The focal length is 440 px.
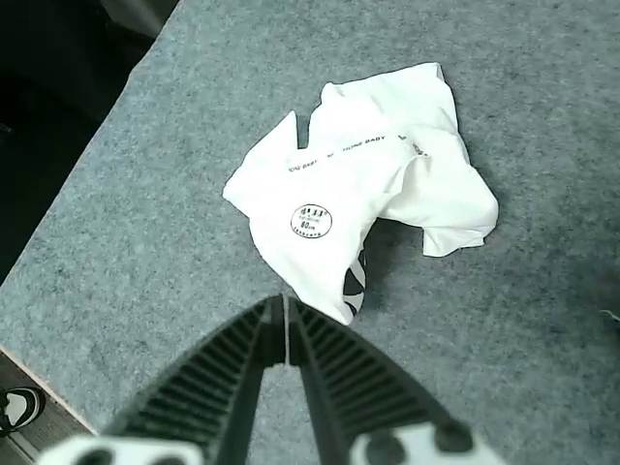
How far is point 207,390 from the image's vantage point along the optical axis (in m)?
0.09

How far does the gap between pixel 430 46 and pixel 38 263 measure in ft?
1.28

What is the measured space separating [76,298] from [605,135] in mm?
435

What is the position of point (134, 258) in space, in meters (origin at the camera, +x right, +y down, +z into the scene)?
(-0.150, 0.022, 0.378)

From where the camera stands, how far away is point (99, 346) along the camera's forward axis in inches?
14.38

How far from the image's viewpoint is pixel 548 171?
1.015ft

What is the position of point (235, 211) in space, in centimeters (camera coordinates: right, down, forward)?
(-6.0, -1.8, 36.5)

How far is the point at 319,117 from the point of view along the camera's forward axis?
0.35 m

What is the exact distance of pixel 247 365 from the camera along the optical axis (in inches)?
4.00

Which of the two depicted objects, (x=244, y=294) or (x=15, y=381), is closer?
(x=244, y=294)

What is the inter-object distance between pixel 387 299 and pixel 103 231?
0.26m

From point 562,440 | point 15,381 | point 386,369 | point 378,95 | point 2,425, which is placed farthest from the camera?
point 15,381

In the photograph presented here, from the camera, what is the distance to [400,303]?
1.034ft

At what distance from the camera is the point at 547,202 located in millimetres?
304

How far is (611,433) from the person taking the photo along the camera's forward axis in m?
0.27

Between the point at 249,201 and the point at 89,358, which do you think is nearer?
the point at 249,201

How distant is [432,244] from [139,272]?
24.1 cm

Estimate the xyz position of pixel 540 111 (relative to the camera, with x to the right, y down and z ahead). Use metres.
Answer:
(0.170, -0.089, 0.321)

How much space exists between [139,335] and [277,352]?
10.76 inches

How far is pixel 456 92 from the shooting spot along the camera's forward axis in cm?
34.1

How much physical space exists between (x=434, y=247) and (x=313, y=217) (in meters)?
0.10

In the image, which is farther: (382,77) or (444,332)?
(382,77)

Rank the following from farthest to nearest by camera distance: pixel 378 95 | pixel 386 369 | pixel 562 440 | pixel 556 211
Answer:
pixel 378 95, pixel 556 211, pixel 562 440, pixel 386 369
